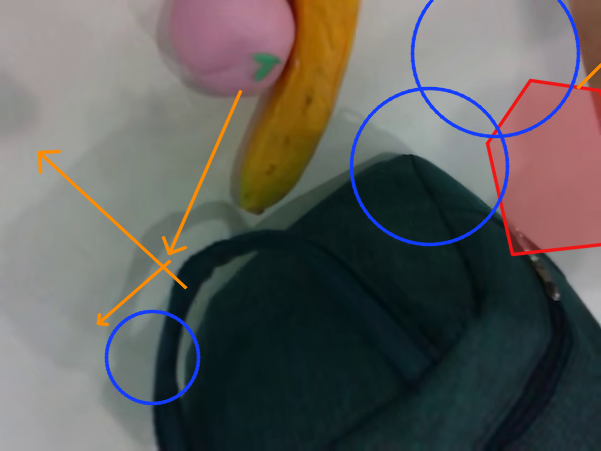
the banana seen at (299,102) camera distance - 13 inches.
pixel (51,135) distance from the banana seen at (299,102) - 6 inches.
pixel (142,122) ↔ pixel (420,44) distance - 7 inches.
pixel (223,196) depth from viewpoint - 15 inches.
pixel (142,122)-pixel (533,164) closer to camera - Pixel (142,122).
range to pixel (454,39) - 14 inches.
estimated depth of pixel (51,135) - 13 inches.
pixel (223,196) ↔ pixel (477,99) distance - 7 inches.
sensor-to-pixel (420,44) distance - 14 inches.
